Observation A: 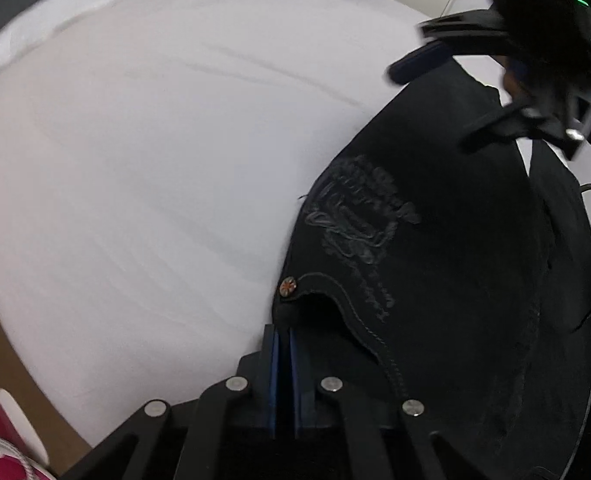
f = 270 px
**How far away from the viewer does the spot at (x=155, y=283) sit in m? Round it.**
0.13

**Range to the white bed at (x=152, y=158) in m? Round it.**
0.16

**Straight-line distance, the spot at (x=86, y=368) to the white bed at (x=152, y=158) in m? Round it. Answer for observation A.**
0.15

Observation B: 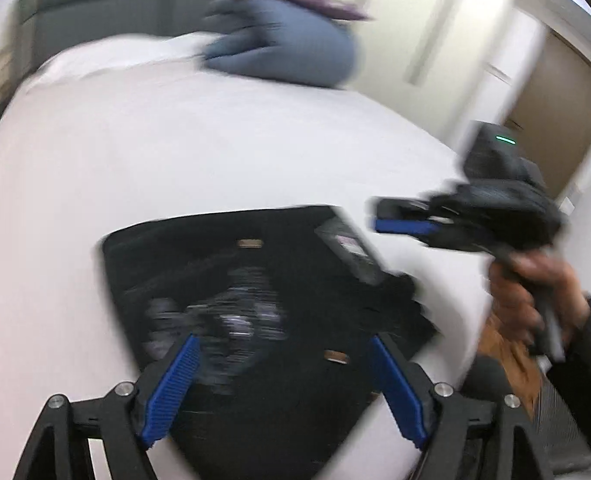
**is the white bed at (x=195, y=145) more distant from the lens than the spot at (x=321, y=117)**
Nope.

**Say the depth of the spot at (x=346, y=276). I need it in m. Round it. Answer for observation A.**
0.13

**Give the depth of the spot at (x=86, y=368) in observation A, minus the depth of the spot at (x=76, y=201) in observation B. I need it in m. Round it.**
-0.18

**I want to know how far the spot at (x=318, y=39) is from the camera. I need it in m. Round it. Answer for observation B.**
0.84

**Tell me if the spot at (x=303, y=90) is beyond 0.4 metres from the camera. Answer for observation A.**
Nope.

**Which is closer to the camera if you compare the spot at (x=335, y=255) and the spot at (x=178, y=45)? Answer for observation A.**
spot at (x=335, y=255)

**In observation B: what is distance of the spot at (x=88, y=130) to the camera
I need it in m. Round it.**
0.41

